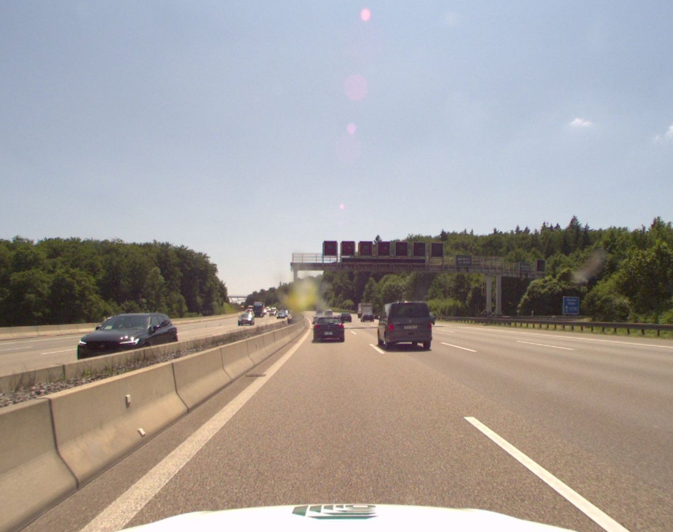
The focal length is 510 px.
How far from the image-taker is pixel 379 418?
23.7 ft

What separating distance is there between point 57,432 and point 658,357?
16.5 metres

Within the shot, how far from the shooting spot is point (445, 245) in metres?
54.7

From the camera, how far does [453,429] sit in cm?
654

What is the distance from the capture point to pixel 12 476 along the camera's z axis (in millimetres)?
3735

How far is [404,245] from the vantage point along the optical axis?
54.8 meters

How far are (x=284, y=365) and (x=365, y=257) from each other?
39952mm

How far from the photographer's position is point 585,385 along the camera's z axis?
10.2 meters

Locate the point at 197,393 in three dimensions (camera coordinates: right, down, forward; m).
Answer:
(-2.42, 2.19, 8.67)

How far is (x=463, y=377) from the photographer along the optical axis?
11.6m

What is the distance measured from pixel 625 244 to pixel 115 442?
86140mm

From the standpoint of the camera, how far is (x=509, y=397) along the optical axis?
8747 millimetres

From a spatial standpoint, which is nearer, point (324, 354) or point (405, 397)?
point (405, 397)

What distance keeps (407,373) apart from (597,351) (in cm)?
950

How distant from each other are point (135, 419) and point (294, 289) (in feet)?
159

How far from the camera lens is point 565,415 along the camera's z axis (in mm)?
7245

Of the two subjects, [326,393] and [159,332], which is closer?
[326,393]

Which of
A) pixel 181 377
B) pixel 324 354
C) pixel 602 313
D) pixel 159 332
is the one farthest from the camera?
pixel 602 313

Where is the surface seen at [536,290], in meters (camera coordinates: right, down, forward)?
(29.04, 3.66, 75.07)

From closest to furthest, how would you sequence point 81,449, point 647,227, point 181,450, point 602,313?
point 81,449
point 181,450
point 602,313
point 647,227

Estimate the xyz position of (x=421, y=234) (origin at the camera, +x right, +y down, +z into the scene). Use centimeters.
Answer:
(897, -317, 5494)

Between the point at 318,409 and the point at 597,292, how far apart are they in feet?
140

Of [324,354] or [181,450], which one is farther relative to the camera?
[324,354]
